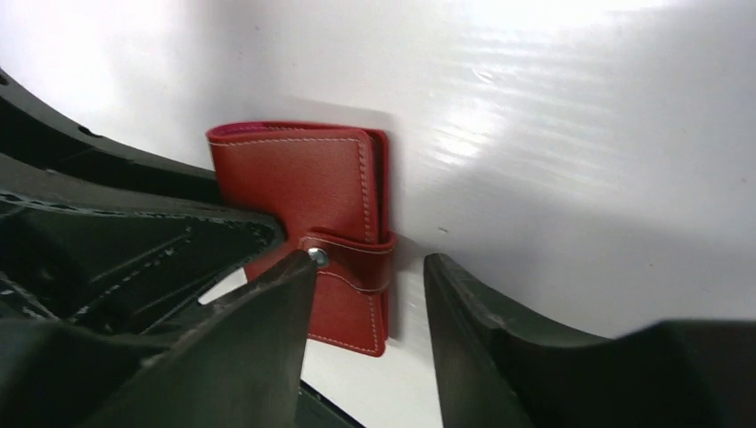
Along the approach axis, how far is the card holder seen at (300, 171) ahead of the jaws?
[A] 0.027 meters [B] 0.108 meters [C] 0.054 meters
[A]
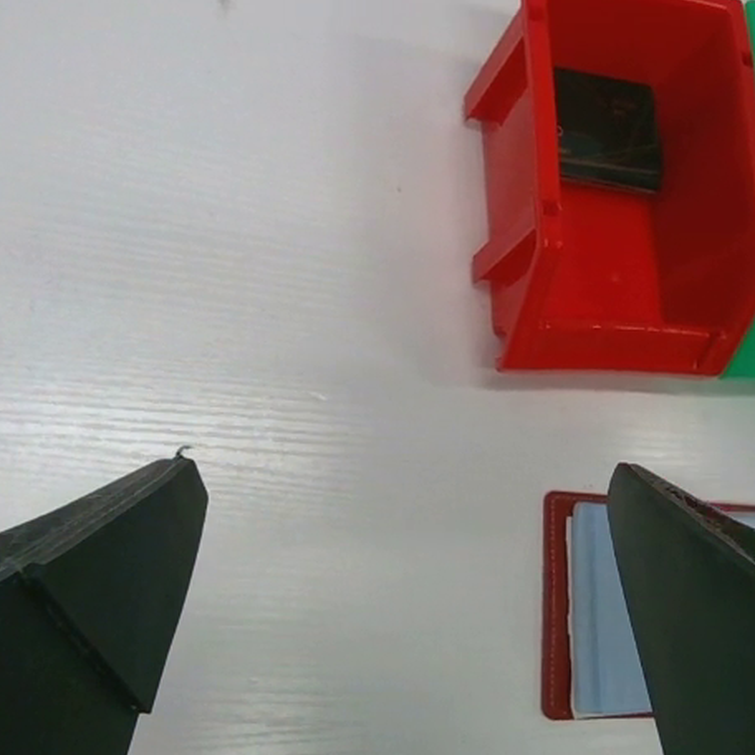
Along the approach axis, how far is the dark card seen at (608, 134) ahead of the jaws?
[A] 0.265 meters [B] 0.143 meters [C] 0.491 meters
[A]
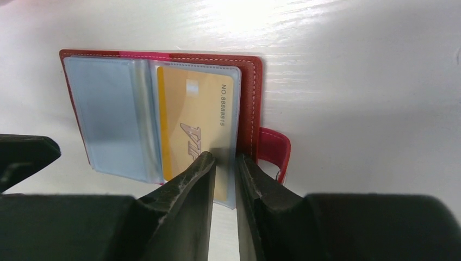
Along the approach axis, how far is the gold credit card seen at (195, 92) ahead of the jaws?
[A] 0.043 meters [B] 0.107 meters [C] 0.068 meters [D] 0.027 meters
[D]
